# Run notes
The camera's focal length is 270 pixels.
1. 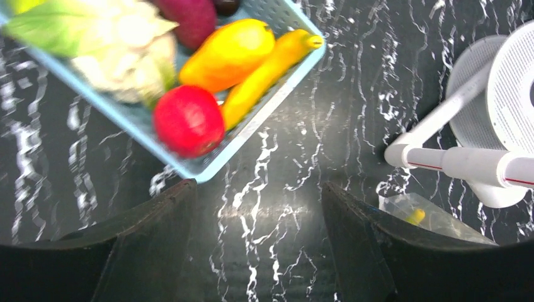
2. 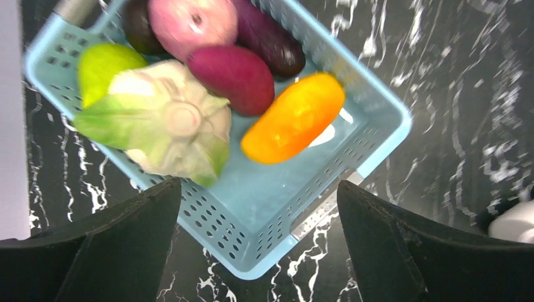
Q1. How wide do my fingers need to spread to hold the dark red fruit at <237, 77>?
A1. Around 4.8 centimetres.

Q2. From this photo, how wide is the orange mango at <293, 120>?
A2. Around 5.4 centimetres.

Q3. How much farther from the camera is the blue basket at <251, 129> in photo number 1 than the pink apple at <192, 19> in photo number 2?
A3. 5.7 centimetres.

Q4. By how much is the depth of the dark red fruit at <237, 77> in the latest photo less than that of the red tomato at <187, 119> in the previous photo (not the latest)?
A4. 4.1 centimetres.

